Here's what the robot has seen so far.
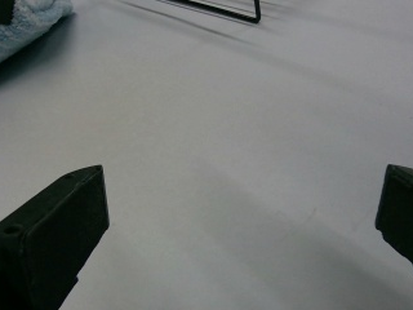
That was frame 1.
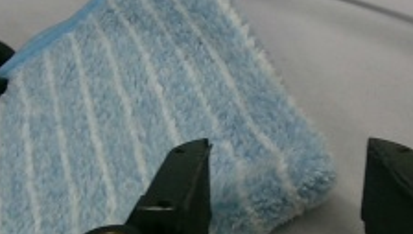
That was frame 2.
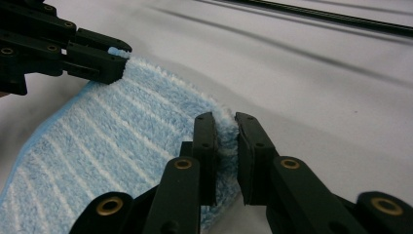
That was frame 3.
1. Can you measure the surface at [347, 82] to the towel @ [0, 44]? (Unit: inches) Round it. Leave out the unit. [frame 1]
12
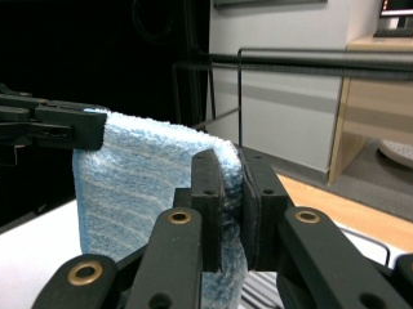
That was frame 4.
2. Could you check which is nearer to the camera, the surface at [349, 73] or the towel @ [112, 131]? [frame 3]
surface at [349, 73]
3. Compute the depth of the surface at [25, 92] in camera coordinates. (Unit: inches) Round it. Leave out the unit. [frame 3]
6
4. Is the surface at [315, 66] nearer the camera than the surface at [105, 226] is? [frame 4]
no
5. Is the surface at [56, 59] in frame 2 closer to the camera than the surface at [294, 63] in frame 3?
no
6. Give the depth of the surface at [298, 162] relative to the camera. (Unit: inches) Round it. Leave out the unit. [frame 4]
64
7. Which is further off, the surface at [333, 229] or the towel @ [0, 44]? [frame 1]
towel @ [0, 44]
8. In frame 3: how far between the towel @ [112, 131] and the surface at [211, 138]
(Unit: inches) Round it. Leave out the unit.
3
